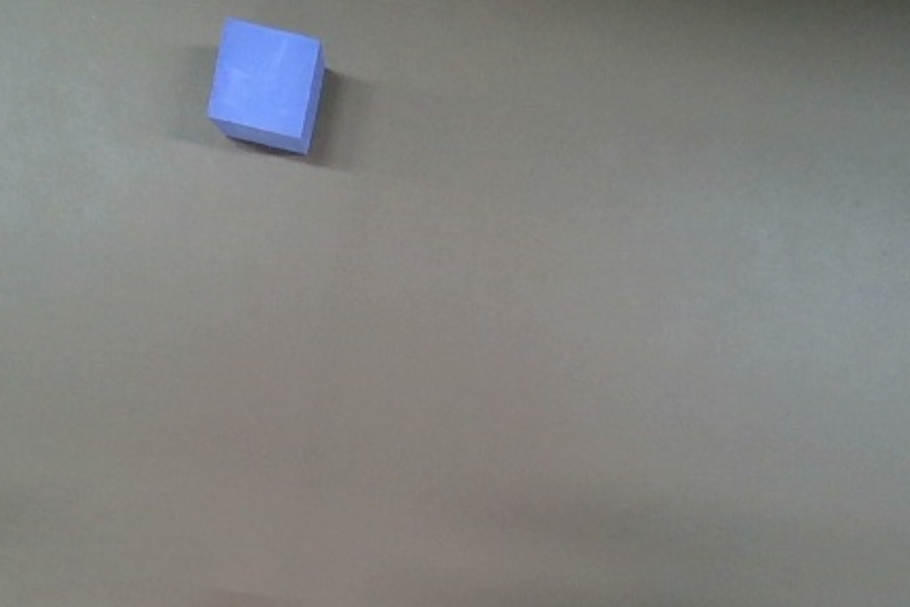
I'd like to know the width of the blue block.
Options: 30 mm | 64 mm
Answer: 64 mm
